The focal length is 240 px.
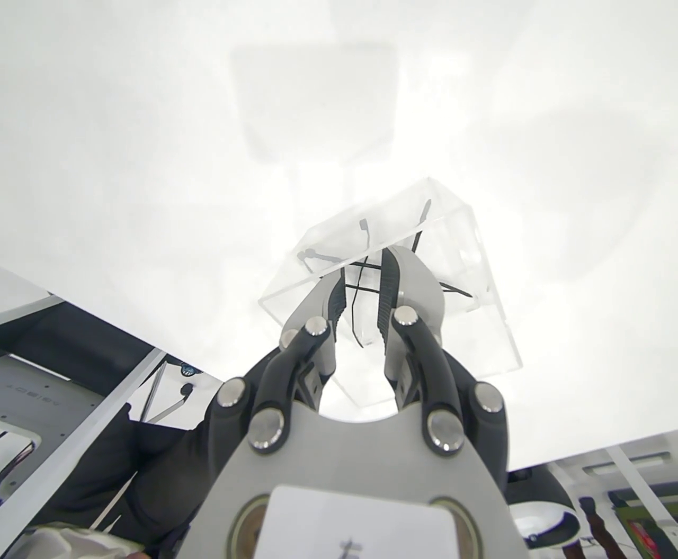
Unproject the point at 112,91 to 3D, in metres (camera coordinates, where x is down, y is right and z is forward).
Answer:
(-0.076, -0.110, 0.105)

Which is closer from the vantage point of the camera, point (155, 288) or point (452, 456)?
point (452, 456)

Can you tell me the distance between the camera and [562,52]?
0.09 metres

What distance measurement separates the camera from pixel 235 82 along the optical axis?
0.10 meters

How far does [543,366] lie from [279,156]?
9.11 inches

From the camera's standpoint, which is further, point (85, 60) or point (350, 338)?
point (350, 338)

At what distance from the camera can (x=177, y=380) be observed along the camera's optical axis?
4.539 ft

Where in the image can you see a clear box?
(475, 339)

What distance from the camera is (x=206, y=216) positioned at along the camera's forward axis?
0.436 ft

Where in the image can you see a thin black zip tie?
(353, 303)

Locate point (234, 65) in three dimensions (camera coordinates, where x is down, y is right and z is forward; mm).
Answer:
(-81, -51, 97)

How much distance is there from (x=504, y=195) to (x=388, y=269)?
6.9 centimetres

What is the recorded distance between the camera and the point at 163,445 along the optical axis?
0.80 meters

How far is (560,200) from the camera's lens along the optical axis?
117mm

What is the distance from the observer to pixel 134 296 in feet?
0.54

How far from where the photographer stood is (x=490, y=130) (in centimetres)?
10.3

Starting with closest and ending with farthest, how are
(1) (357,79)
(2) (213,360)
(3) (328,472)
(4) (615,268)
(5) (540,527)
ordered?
(3) (328,472)
(1) (357,79)
(4) (615,268)
(2) (213,360)
(5) (540,527)

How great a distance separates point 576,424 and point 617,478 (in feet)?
7.98

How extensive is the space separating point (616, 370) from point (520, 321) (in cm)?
9.5
